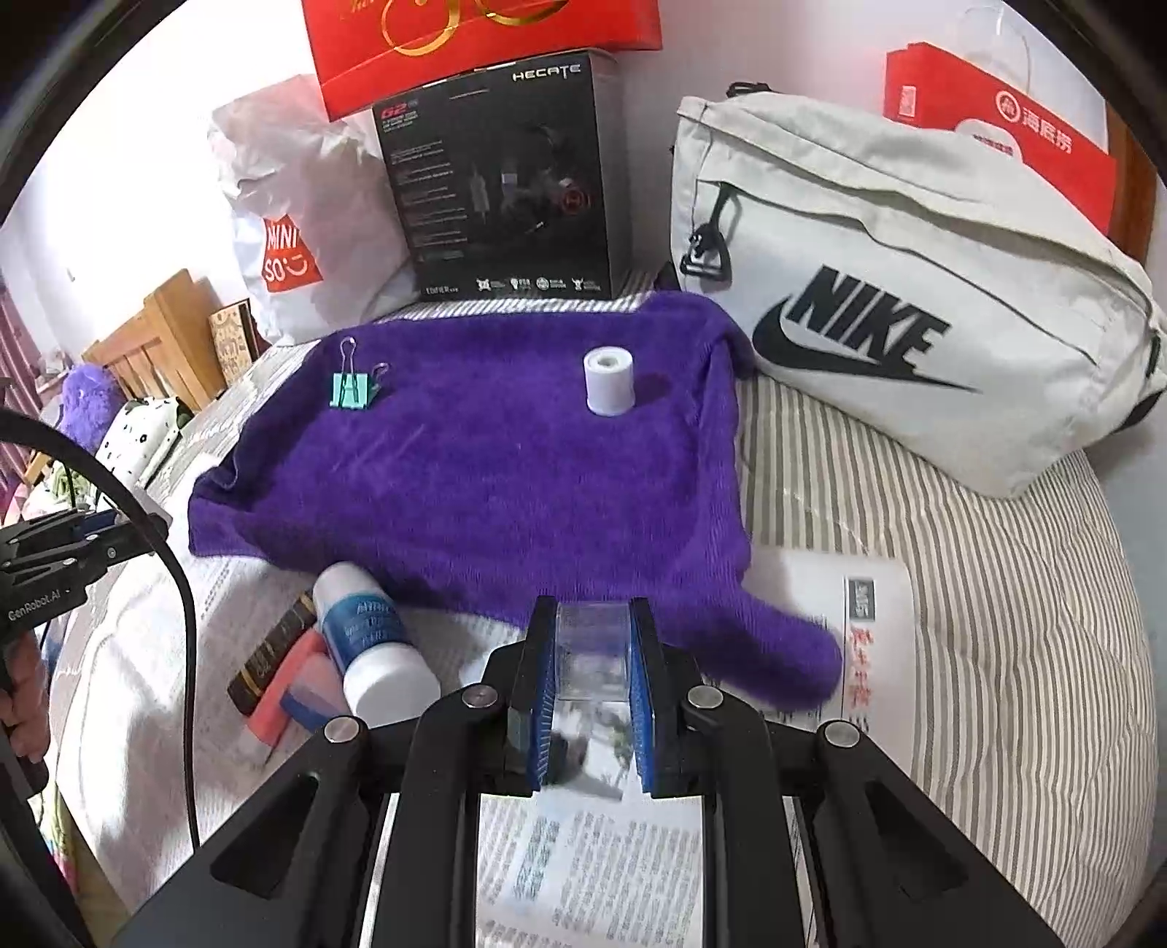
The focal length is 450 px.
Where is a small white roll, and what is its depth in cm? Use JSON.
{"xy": [609, 380], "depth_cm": 25.3}
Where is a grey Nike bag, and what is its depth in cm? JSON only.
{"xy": [911, 291], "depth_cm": 17.6}
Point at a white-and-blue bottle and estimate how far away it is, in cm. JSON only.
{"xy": [364, 634], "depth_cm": 14.8}
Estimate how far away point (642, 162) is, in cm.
34.0
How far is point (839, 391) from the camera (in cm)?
24.2
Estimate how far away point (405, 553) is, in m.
0.177
